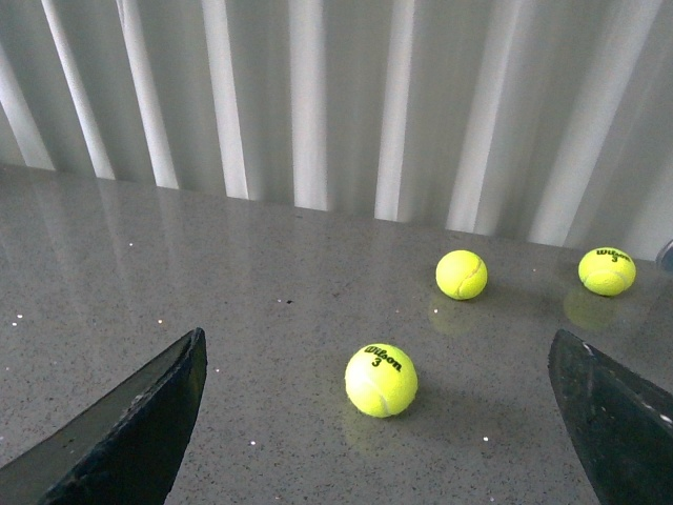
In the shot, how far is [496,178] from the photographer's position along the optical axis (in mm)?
675

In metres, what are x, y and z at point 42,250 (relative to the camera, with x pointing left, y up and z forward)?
(0.444, 0.012, 0.629)

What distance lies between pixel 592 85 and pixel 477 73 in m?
0.16

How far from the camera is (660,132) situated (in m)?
0.58

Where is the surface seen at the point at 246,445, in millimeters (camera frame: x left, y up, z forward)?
(79, -165, 369)

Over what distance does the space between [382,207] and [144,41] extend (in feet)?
1.60

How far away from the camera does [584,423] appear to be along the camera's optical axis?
3.40 inches

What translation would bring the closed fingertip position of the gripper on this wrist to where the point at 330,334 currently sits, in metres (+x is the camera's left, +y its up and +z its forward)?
(0.015, -0.068, 0.398)

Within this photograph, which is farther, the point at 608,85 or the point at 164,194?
the point at 164,194

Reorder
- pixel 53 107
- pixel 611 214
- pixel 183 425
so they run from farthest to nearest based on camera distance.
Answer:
pixel 53 107, pixel 611 214, pixel 183 425

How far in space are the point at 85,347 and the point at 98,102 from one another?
54.3 centimetres

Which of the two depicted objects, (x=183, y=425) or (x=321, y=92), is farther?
(x=321, y=92)

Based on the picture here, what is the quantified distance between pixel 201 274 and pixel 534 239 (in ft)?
1.80

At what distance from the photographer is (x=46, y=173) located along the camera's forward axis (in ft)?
2.99

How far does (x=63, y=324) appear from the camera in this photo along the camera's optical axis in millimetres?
493

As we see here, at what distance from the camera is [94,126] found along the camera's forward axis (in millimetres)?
819

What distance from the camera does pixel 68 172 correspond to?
0.92 meters

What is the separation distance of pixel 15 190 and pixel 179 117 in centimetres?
37.4

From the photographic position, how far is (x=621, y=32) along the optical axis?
53.7cm

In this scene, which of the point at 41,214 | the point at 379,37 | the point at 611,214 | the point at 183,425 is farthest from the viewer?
the point at 41,214

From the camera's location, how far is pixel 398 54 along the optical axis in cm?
61.3

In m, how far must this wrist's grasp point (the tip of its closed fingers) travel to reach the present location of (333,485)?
0.29

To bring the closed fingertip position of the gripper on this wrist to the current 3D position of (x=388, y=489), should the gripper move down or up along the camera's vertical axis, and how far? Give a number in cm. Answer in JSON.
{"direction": "down", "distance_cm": 16.8}

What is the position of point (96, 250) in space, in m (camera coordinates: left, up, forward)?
(0.366, 0.012, 0.636)

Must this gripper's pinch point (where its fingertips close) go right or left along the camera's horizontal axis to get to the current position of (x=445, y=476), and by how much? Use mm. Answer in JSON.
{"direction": "right", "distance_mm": 84}

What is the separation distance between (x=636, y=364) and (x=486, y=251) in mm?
266

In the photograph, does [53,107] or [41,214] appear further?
[53,107]
